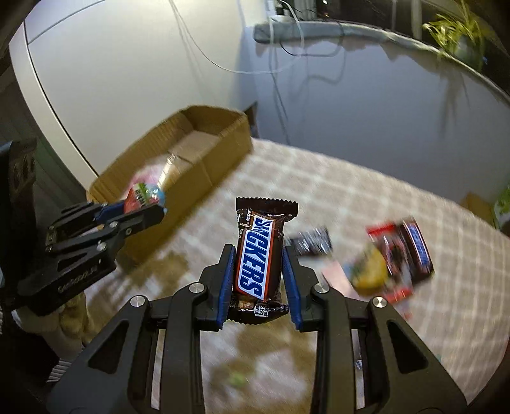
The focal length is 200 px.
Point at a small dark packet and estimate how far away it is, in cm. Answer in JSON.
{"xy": [314, 244], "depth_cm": 19.4}
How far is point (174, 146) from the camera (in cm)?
35.6
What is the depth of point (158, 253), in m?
0.22
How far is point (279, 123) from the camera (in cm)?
76.8
